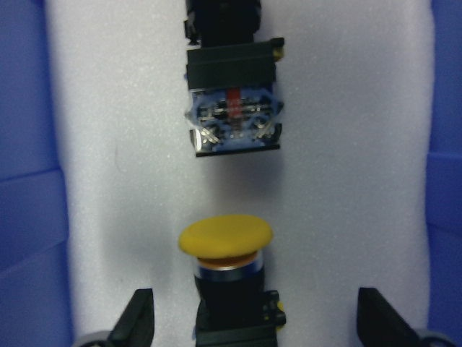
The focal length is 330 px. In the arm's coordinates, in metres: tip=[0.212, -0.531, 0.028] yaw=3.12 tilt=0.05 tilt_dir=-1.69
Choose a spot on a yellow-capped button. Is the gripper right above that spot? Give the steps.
Yellow-capped button: pixel (232, 235)
Where the gripper would land: (258, 295)
Gap right in the picture ≈ -0.013 m
Gap up in the picture ≈ 0.036 m
Picture right, in the arm's axes = (cos(yaw), sin(yaw)) = (cos(3.12), sin(3.12)) = (-1.000, 0.022)
Picture up, in the arm's axes = (-sin(yaw), cos(yaw)) = (-0.022, -1.000)
Move = gap right · picture right + gap up · picture up = -0.013 · (-1.000, 0.022) + 0.036 · (-0.022, -1.000) = (0.012, -0.036) m
Goal = tip + move = (0.212, -0.531) + (0.012, -0.036) = (0.224, -0.567) m
Distance to move = √(0.012² + (-0.036)²) = 0.038 m
Lined up (within 0.02 m)? 0.038 ≥ 0.02, so no
